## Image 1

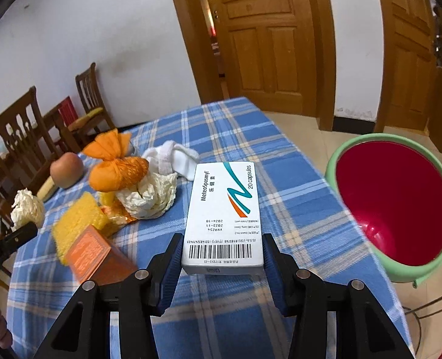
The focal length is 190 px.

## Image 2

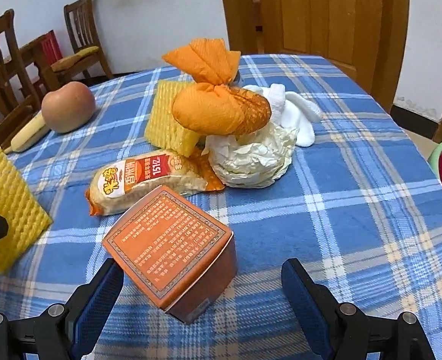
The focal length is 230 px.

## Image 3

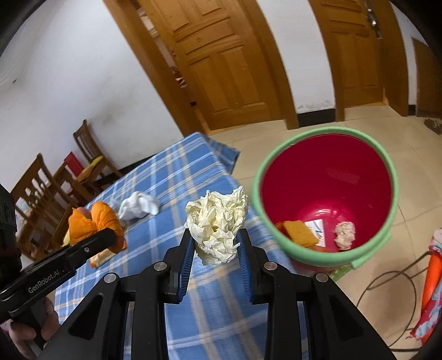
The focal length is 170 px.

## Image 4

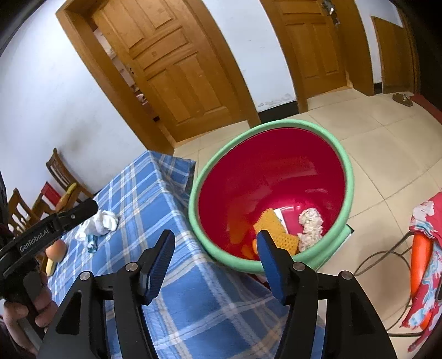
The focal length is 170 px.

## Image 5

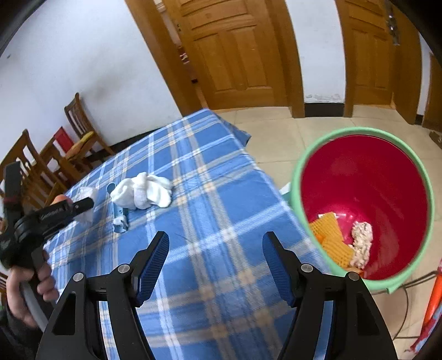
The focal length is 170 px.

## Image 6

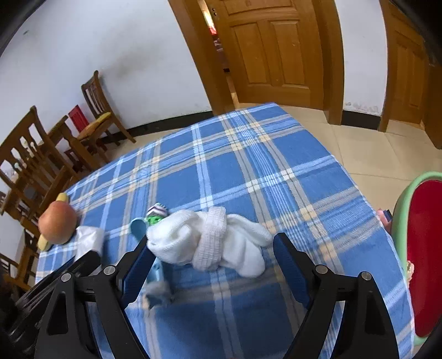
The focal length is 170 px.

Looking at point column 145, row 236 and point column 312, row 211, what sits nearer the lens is point column 145, row 236.
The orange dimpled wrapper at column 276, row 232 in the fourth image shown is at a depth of 35.0 cm.
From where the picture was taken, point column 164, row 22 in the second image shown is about 122.4 cm away.
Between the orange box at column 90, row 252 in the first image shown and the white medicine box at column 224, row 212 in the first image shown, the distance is 11.6 cm.
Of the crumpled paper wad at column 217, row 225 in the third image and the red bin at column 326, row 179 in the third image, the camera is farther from the red bin.
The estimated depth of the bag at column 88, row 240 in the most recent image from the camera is 14.2 cm.
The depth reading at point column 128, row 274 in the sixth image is 6.8 cm.
